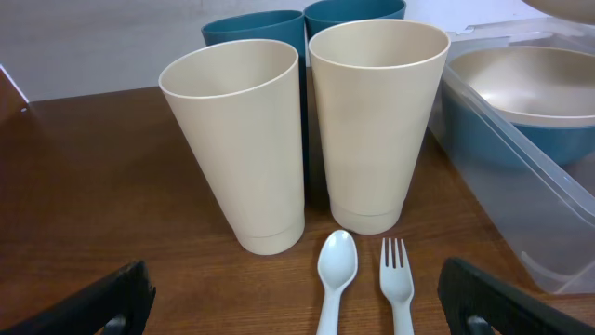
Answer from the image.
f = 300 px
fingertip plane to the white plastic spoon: 12.6 cm
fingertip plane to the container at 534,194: 10.8 cm
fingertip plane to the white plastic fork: 11.3 cm
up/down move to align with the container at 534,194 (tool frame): down: 3.5 cm
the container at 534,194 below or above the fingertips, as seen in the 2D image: above
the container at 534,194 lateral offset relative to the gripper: right: 16.3 cm
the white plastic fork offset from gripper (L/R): right: 8.0 cm
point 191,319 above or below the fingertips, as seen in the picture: below
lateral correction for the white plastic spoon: right
